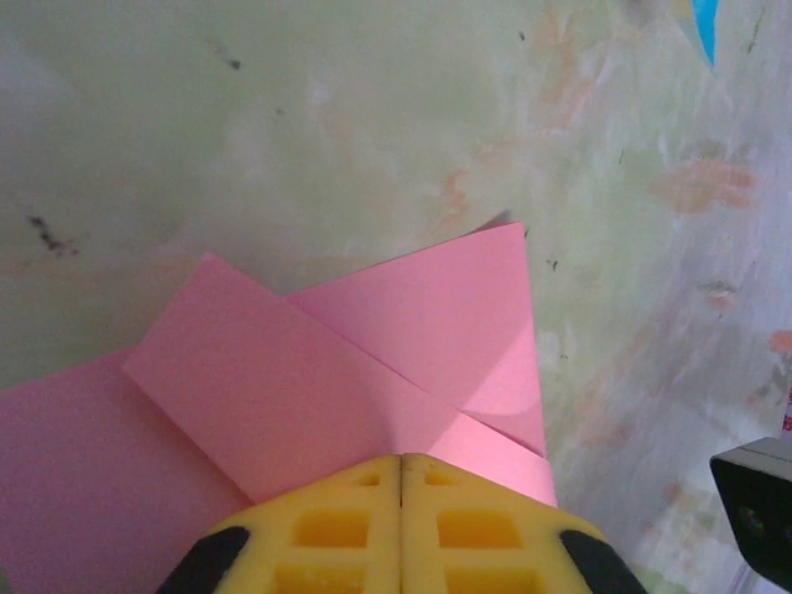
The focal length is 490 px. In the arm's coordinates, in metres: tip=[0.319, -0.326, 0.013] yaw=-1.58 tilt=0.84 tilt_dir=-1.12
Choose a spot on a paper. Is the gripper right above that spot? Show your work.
Paper: at (108, 491)
Where the gripper would land: (400, 448)
Gap right in the picture ≈ -0.050 m
Gap up in the picture ≈ 0.011 m, ignoring height (the point only appears below the landing spot because of the viewpoint)
Picture right, in the arm's axes = (cos(yaw), sin(yaw)) = (cos(-1.58), sin(-1.58)) = (-0.009, -1.000)
Picture up, in the arm's axes = (-sin(yaw), cos(yaw)) = (1.000, -0.009)
Move = gap right × picture right + gap up × picture up = -0.050 × (-0.009, -1.000) + 0.011 × (1.000, -0.009) = (0.011, 0.050) m
Target = tip + move = (0.319, -0.326) + (0.011, 0.050) = (0.330, -0.276) m
Distance to move = √(0.011² + 0.050²) = 0.051 m
Lined up (within 0.02 m)? 0.051 ≥ 0.02, so no
